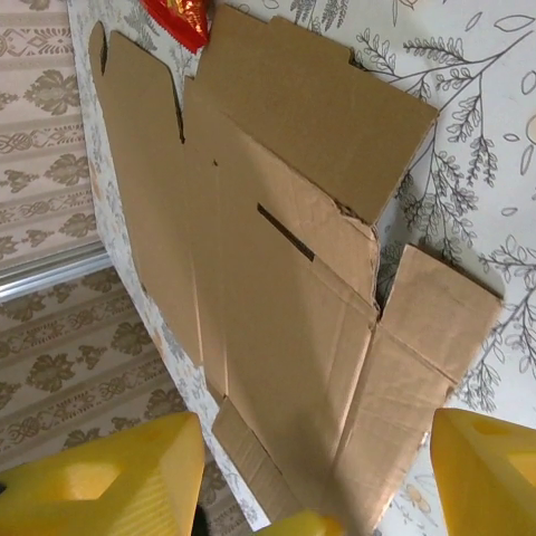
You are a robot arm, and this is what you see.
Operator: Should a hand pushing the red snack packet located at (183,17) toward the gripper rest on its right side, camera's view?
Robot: no
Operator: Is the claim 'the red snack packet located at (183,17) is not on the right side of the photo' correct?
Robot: yes
